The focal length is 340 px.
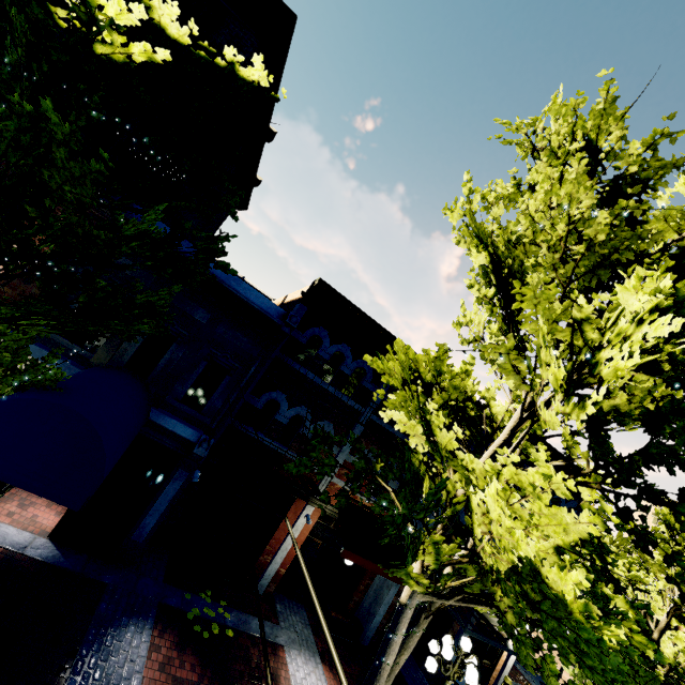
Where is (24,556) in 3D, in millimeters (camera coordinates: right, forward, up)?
(-6904, 7426, -4630)

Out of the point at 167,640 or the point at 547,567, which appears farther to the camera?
the point at 167,640

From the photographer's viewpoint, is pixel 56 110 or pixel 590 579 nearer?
pixel 56 110

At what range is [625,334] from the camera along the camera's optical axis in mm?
5188

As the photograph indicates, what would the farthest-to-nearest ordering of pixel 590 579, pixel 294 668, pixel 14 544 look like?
pixel 294 668
pixel 14 544
pixel 590 579

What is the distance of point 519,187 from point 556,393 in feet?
20.6

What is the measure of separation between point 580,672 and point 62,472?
53.3ft

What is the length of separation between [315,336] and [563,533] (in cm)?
828

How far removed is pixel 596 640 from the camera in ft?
15.7

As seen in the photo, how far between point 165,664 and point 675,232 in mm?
14494

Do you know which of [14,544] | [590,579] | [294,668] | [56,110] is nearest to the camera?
[56,110]

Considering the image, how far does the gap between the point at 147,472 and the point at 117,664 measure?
12.2 ft

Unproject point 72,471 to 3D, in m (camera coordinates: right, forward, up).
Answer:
(-3.97, 5.04, -1.90)

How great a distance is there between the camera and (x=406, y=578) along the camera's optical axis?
23.3 ft

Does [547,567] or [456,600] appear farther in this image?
[456,600]

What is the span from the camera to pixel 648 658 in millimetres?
11453

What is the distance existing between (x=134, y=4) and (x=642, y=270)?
6.79 meters

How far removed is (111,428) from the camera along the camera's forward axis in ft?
18.5

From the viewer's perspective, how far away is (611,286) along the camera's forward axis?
8359 mm

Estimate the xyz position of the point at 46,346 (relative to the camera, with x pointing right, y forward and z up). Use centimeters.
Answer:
(-705, 816, -9)

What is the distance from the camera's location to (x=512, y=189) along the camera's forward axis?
8906mm

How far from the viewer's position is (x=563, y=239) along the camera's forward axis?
7.61 m

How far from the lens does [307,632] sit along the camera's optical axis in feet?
35.0
